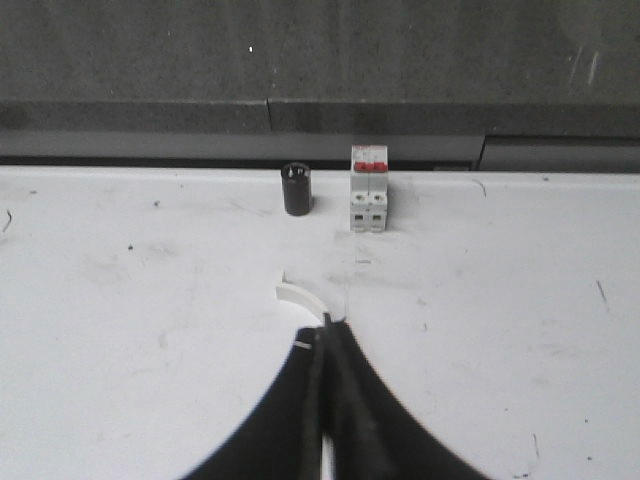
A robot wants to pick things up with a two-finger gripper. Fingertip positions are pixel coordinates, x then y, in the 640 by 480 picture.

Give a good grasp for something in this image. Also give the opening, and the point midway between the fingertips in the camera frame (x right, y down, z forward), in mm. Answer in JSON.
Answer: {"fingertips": [[273, 196], [322, 192]], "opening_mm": 50, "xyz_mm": [-20, -35, 508]}

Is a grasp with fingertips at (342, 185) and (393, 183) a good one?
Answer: Yes

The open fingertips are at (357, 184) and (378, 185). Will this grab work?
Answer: No

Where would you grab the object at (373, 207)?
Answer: [[339, 184], [396, 184]]

